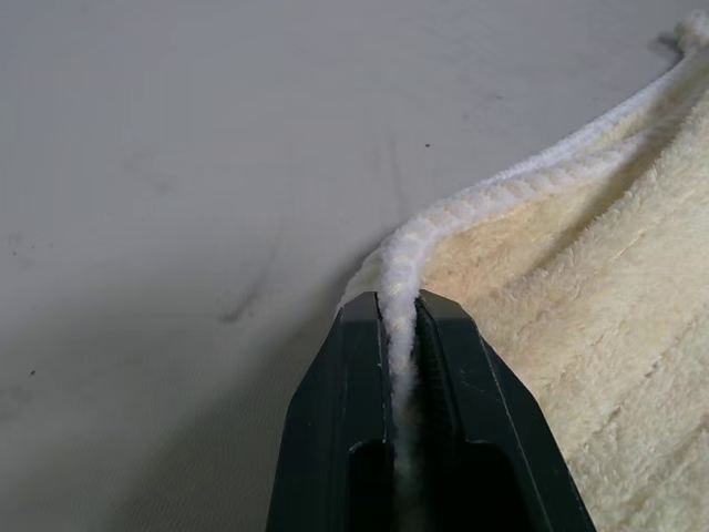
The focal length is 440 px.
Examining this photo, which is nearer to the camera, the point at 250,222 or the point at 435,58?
the point at 250,222

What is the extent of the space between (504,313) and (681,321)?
4.3 centimetres

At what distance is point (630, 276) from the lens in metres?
0.103

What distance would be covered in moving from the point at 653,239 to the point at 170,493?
0.125 meters

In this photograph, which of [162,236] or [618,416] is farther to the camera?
[162,236]

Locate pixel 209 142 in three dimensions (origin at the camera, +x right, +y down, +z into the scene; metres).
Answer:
(-0.051, -0.045, 0.156)

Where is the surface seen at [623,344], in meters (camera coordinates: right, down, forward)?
(0.059, 0.017, 0.096)

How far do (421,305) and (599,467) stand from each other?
0.152ft

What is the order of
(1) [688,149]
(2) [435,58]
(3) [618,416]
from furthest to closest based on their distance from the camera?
1. (2) [435,58]
2. (1) [688,149]
3. (3) [618,416]

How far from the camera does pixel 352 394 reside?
63 mm

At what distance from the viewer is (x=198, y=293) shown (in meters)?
0.118

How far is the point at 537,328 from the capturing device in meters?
0.095

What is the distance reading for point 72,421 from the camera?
0.097 meters

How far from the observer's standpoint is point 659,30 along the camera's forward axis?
0.653 feet

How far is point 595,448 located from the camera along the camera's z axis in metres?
0.086

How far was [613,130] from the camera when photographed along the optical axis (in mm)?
138

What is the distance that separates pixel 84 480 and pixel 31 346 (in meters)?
0.040

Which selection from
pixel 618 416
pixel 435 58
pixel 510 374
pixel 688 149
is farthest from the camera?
pixel 435 58

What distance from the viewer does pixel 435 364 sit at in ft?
0.231

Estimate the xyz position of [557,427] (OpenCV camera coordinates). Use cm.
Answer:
(4.0, 3.1, 8.6)

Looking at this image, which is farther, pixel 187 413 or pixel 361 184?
pixel 361 184

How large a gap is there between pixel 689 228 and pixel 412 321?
0.266ft

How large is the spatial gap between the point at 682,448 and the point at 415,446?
2.34 inches
